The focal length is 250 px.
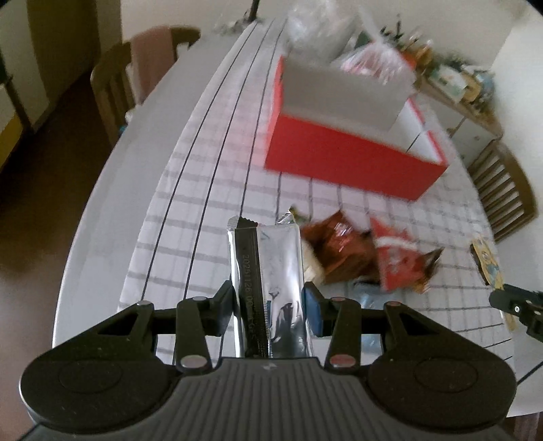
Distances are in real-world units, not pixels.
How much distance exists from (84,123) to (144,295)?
1.900 meters

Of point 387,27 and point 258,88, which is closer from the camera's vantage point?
point 258,88

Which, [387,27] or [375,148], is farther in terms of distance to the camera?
[387,27]

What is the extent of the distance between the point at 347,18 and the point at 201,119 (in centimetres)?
57.5

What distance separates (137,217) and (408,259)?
1.160 feet

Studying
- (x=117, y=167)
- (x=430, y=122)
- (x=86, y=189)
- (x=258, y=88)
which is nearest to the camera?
(x=117, y=167)

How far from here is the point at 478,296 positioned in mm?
333

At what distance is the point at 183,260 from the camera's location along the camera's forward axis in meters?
0.282

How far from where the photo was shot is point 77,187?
3.835 feet

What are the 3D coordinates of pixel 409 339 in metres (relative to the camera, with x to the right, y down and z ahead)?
(0.043, 0.035, 0.064)

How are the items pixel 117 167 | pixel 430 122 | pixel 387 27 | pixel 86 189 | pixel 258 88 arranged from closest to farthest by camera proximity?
1. pixel 117 167
2. pixel 258 88
3. pixel 430 122
4. pixel 387 27
5. pixel 86 189

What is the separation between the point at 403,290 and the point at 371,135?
1.088 feet

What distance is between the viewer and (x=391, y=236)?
296mm

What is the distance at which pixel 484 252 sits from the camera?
0.390 m

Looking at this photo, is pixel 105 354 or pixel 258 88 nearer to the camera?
pixel 105 354

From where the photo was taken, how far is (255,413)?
4.2 cm

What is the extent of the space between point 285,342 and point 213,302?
0.047m

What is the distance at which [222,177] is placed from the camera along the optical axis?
13.92 inches

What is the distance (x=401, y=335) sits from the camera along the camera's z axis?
0.067 m

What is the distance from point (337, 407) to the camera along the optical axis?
43 millimetres

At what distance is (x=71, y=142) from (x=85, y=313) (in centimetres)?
173.5

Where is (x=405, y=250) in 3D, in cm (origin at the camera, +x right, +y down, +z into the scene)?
(17.8, 3.3, 29.6)

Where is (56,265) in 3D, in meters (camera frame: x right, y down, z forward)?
(-1.065, 0.198, 0.927)
